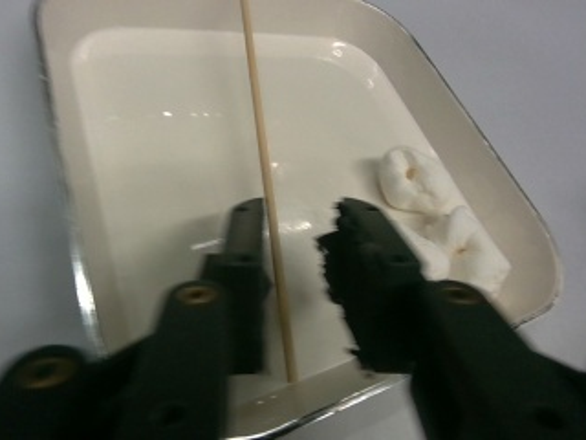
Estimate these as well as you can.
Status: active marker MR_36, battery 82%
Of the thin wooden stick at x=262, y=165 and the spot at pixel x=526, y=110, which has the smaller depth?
thin wooden stick at x=262, y=165
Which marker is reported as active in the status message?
MR_36
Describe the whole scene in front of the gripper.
A shallow white tray with a shiny metallic edge rests on a plain grey surface. A thin wooden stick lies lengthwise across it, passing between the dark gripper fingers, and some puffy white pieces sit along the tray's right side.
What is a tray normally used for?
Holding or carrying items
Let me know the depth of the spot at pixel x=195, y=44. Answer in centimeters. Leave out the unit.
15.1
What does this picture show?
It shows a dark two-fingered gripper over a white tray that holds a thin wooden stick and some soft-looking white pieces.
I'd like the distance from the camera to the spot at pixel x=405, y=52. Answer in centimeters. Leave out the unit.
17.8
